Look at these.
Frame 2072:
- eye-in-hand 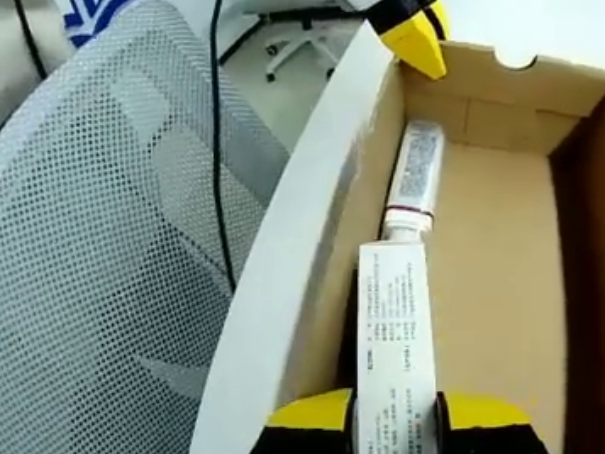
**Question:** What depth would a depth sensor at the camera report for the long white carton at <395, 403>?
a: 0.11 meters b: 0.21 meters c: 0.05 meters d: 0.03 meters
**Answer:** a: 0.11 meters

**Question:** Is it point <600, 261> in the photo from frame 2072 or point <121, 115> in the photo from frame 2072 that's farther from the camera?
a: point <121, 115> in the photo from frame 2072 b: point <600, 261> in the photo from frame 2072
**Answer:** a: point <121, 115> in the photo from frame 2072

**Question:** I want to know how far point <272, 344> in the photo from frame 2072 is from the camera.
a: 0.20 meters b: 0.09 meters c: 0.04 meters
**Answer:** a: 0.20 meters

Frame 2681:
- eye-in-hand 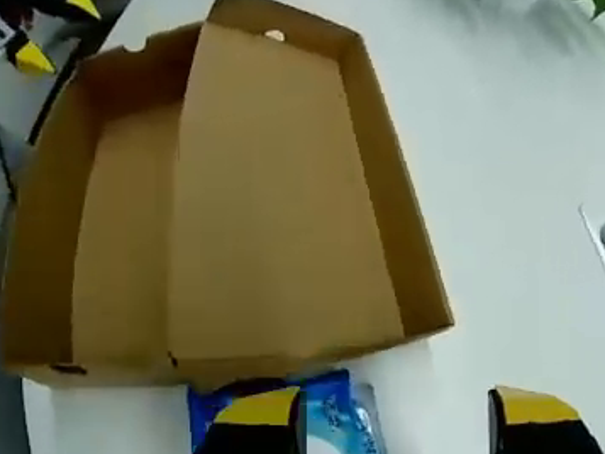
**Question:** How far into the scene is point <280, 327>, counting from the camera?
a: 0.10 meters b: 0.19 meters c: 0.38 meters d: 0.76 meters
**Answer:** b: 0.19 meters

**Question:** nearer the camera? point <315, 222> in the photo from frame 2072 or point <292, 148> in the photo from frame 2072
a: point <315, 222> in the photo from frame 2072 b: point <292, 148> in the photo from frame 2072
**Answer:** a: point <315, 222> in the photo from frame 2072

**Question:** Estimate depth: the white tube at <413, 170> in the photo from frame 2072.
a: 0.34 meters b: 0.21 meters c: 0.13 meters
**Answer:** b: 0.21 meters

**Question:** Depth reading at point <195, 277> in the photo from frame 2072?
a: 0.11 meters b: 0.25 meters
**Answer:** b: 0.25 meters

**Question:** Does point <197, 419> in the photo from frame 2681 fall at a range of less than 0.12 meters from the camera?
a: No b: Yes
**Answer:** a: No

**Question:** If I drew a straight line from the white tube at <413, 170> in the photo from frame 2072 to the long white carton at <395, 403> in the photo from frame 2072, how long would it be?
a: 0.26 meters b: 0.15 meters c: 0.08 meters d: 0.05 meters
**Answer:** b: 0.15 meters

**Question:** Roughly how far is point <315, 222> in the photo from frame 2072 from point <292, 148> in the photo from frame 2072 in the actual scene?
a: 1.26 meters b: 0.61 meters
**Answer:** a: 1.26 meters

